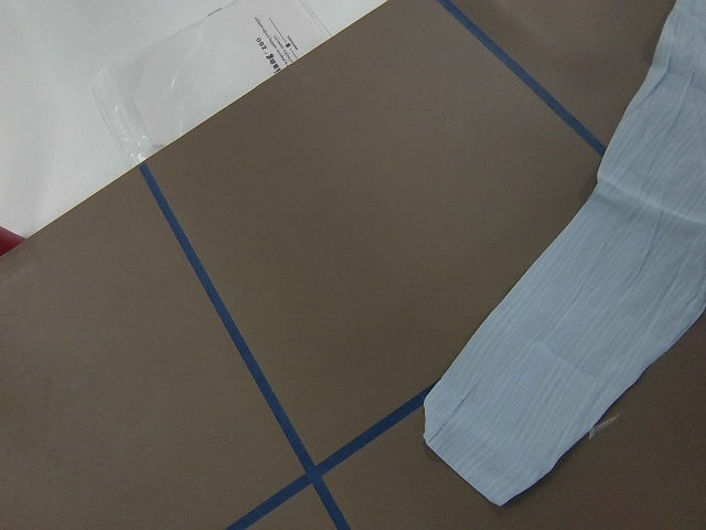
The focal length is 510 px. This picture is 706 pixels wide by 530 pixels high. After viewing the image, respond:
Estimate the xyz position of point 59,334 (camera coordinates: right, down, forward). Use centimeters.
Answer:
(-31.3, 7.0, 54.5)

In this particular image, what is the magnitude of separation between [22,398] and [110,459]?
12.6cm

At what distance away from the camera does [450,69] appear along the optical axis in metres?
0.567

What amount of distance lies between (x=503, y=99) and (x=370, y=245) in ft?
0.696

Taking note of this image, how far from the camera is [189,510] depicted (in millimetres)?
463

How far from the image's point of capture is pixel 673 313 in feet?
1.460

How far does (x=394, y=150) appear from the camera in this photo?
0.546 m

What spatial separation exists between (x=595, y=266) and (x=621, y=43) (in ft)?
0.831

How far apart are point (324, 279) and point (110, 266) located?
0.242 meters

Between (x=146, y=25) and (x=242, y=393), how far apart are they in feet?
2.101

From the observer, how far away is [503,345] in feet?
1.512

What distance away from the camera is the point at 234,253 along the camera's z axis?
1.771 ft

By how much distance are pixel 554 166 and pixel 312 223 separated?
249 mm

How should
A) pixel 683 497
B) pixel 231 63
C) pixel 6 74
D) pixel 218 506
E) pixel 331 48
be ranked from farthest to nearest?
pixel 6 74 → pixel 231 63 → pixel 331 48 → pixel 218 506 → pixel 683 497

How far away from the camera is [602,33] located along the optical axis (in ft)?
1.796

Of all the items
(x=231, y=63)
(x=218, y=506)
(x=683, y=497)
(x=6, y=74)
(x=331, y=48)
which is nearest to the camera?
(x=683, y=497)

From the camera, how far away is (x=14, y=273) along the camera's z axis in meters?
0.580

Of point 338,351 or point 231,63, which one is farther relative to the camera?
point 231,63

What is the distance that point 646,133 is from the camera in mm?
502

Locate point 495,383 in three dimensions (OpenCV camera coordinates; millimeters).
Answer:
(125, 102, 451)

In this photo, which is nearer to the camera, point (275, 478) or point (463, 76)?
point (275, 478)

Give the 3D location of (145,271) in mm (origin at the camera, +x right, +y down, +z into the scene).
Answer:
(-224, 3, 551)

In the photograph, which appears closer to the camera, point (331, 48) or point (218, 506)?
point (218, 506)
